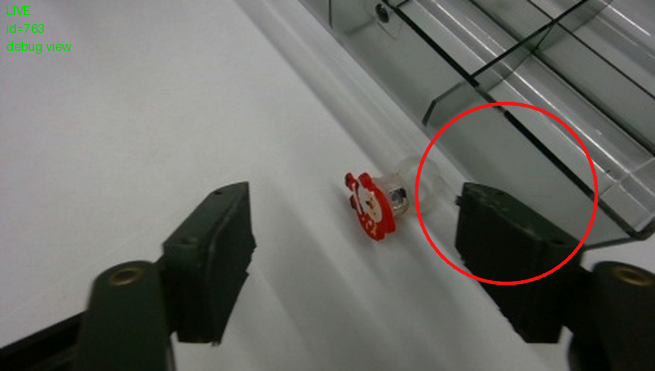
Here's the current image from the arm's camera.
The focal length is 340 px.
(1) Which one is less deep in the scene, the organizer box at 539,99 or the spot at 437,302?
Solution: The spot at 437,302
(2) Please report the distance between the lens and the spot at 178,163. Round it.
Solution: Approx. 13cm
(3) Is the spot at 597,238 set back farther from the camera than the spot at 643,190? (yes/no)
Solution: No
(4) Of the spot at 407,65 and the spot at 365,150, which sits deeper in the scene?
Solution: The spot at 365,150
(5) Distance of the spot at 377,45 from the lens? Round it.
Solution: Approx. 12cm
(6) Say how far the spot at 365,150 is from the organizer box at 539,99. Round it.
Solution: Approx. 8cm
